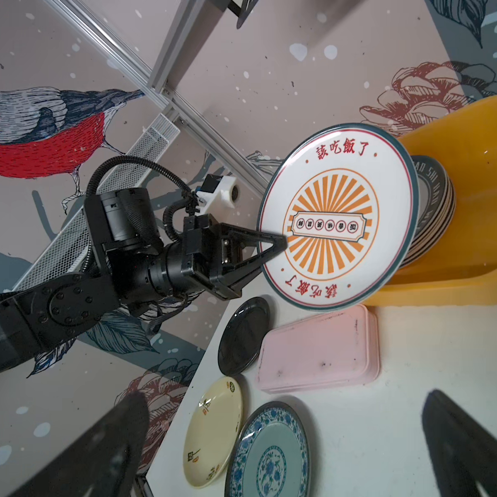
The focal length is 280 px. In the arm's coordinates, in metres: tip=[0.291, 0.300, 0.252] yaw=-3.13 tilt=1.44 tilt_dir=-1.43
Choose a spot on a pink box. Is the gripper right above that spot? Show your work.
Pink box: at (319, 353)
Going straight down, the gripper lands: below the picture
Gap right in the picture ~ -0.126 m
Gap up in the picture ~ 0.168 m
Picture right, in the arm's axes = (cos(yaw), sin(yaw)) = (cos(-3.13), sin(-3.13)) = (-1.000, -0.012)
Picture up, in the arm's axes = (-sin(yaw), cos(yaw)) = (0.012, -1.000)
Move = gap right * picture right + gap up * picture up = -0.126 * (-1.000, -0.012) + 0.168 * (0.012, -1.000) = (0.128, -0.166) m
Goal = tip + move = (0.291, 0.300) + (0.128, -0.166) = (0.419, 0.134) m
Length of the move = sqrt(0.128**2 + (-0.166)**2) = 0.210 m
Lined up (within 0.02 m)? 0.210 >= 0.02, so no
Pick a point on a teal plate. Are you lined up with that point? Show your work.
Teal plate: at (269, 464)
Going straight down, the gripper lands: below the picture
Gap right in the picture ~ -0.245 m
Gap up in the picture ~ 0.083 m
Picture right, in the arm's axes = (cos(yaw), sin(yaw)) = (cos(-3.13), sin(-3.13)) = (-1.000, -0.012)
Picture up, in the arm's axes = (-sin(yaw), cos(yaw)) = (0.012, -1.000)
Move = gap right * picture right + gap up * picture up = -0.245 * (-1.000, -0.012) + 0.083 * (0.012, -1.000) = (0.246, -0.080) m
Goal = tip + move = (0.291, 0.300) + (0.246, -0.080) = (0.537, 0.220) m
Length of the move = sqrt(0.246**2 + (-0.080)**2) = 0.259 m
Lined up (within 0.02 m)? 0.259 >= 0.02, so no
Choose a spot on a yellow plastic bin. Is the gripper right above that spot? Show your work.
Yellow plastic bin: at (479, 264)
Going straight down, the gripper lands: below the picture
Gap right in the picture ~ 0.085 m
Gap up in the picture ~ 0.186 m
Picture right, in the arm's axes = (cos(yaw), sin(yaw)) = (cos(-3.13), sin(-3.13)) = (-1.000, -0.012)
Picture up, in the arm's axes = (-sin(yaw), cos(yaw)) = (0.012, -1.000)
Move = gap right * picture right + gap up * picture up = 0.085 * (-1.000, -0.012) + 0.186 * (0.012, -1.000) = (-0.083, -0.187) m
Goal = tip + move = (0.291, 0.300) + (-0.083, -0.187) = (0.208, 0.113) m
Length of the move = sqrt((-0.083)**2 + (-0.187)**2) = 0.205 m
Lined up (within 0.02 m)? 0.205 >= 0.02, so no
